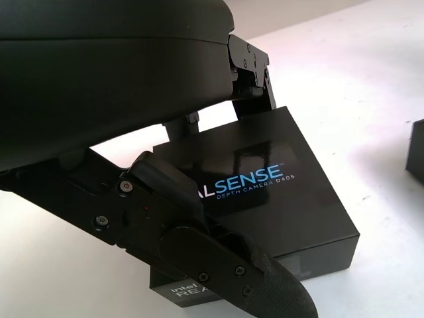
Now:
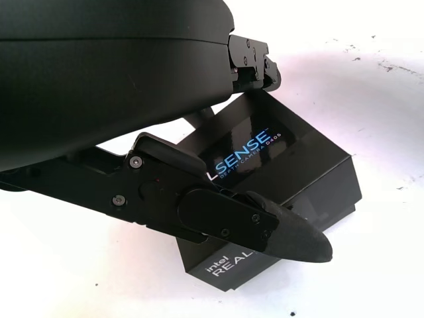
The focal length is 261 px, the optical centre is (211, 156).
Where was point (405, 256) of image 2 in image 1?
out of view
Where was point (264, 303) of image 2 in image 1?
out of view
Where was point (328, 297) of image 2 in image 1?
out of view
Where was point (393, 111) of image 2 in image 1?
out of view
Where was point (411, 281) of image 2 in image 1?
out of view
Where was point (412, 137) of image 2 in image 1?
out of view
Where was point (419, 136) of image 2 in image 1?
out of view
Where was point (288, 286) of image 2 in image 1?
out of view
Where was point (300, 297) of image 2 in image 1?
out of view
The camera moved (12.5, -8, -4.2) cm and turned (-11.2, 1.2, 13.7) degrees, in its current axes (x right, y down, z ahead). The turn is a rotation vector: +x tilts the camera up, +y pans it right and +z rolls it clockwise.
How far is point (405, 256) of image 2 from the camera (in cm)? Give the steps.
Match in image 1: out of view, so can't triangulate
Depth: about 14.3 cm
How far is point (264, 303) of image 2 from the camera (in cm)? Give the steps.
Match in image 1: out of view, so can't triangulate
Depth: about 16.0 cm
